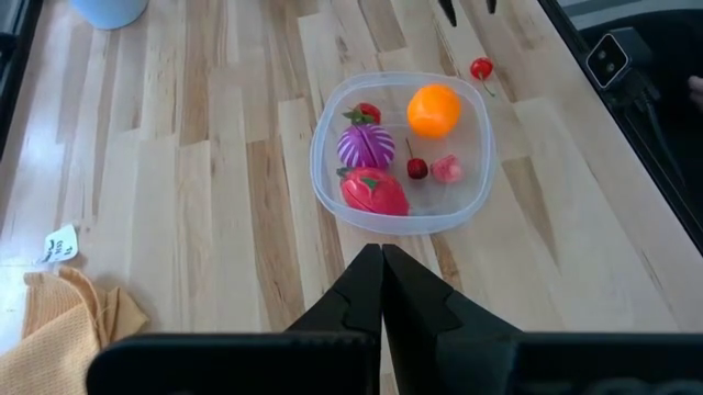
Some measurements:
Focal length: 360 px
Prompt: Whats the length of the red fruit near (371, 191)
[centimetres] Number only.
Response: 6.0

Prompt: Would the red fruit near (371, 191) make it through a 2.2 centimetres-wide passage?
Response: no

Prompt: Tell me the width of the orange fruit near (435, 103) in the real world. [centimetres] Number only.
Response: 5.3

